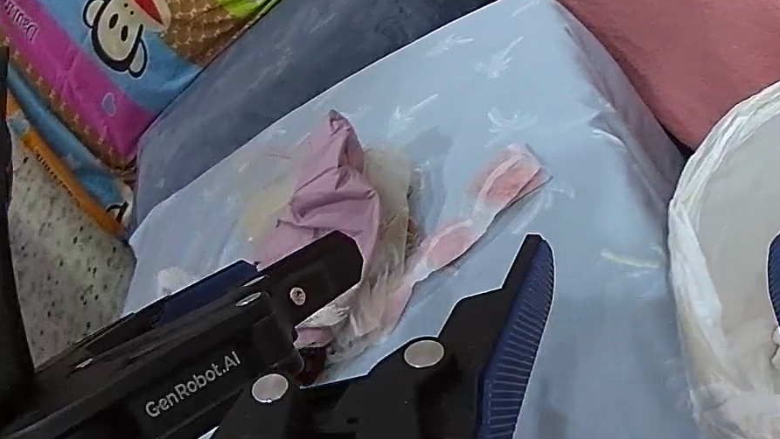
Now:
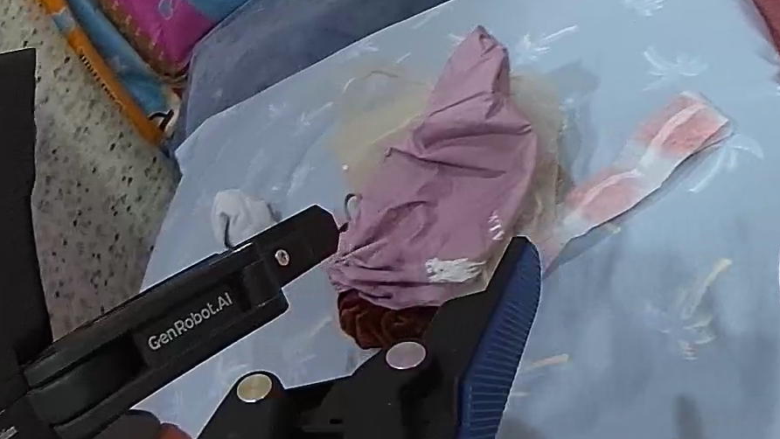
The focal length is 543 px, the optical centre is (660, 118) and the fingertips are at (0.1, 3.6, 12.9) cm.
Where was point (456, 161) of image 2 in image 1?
[325, 226]
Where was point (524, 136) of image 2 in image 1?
[370, 200]
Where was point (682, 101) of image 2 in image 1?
[505, 153]
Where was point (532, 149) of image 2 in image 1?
[376, 211]
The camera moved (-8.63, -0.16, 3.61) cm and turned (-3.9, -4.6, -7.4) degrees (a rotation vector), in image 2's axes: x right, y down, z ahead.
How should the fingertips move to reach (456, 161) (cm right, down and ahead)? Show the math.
Match in image 1: (325, 226)
Lens distortion: too large to triangulate
Depth by eye: about 27.7 cm
Right of the camera: about -11.0 cm
Down from the camera: about 2.3 cm
From the fingertips = (right, down, depth) - fingertips = (-11.0, 2.3, 27.7) - (0.1, 3.6, 12.9) = (-11.1, -1.3, 14.8) cm
Between the fingers? no
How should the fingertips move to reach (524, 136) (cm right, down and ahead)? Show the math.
Match in image 1: (370, 200)
Lens distortion: too large to triangulate
Depth by eye: about 27.5 cm
Right of the camera: about -7.1 cm
Down from the camera: about 0.9 cm
From the fingertips = (right, down, depth) - fingertips = (-7.1, 0.9, 27.5) - (0.1, 3.6, 12.9) = (-7.2, -2.7, 14.6) cm
Between the fingers? no
